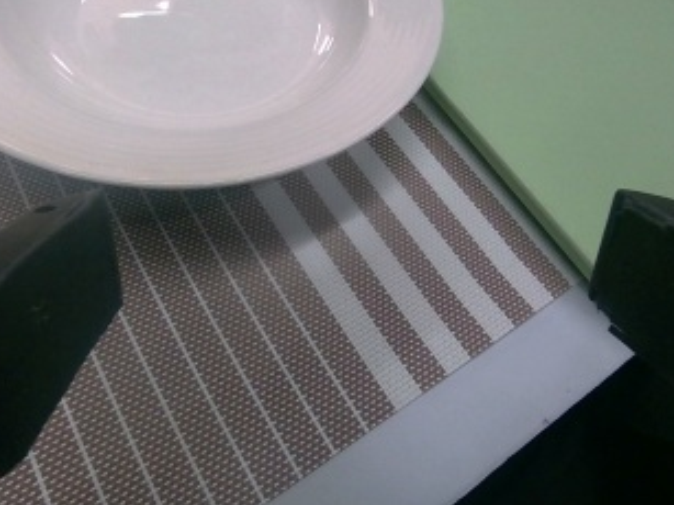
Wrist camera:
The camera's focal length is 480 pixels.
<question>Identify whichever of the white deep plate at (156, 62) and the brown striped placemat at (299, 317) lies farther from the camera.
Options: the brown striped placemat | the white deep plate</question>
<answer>the white deep plate</answer>
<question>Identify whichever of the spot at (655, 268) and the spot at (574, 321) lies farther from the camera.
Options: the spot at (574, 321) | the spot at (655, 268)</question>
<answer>the spot at (574, 321)</answer>
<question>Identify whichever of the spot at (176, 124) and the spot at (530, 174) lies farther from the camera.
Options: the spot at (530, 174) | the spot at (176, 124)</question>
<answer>the spot at (530, 174)</answer>
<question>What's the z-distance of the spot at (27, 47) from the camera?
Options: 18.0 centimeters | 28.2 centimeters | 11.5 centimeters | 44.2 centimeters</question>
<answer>18.0 centimeters</answer>
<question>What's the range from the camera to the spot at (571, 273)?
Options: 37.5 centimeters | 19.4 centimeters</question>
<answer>19.4 centimeters</answer>
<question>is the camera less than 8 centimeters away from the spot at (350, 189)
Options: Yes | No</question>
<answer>No</answer>
